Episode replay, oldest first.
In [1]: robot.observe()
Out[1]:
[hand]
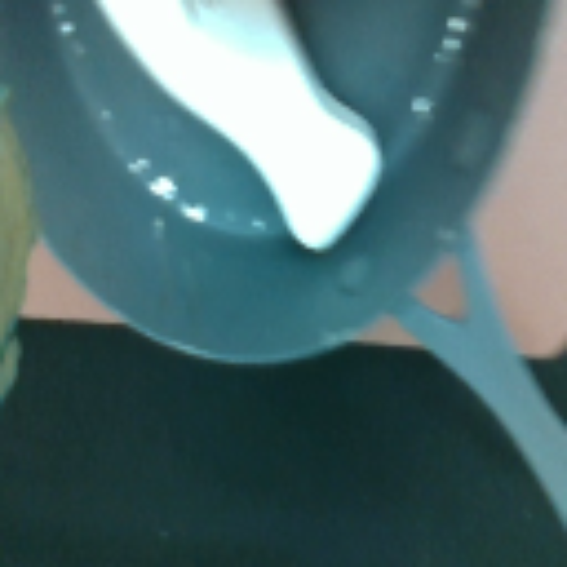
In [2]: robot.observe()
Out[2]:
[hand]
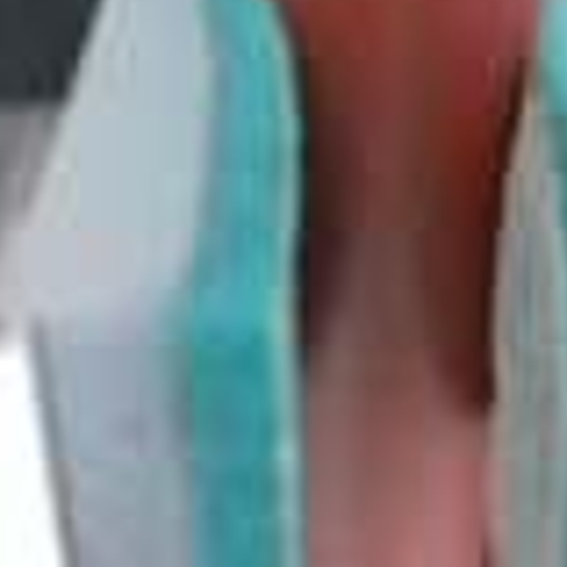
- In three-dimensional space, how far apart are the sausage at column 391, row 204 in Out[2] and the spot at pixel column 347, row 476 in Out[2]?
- 0.8 in
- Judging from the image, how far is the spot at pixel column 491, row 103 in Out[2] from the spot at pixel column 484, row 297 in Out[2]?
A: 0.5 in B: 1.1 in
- A
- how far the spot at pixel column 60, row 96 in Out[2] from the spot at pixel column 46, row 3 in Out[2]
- 0.3 in
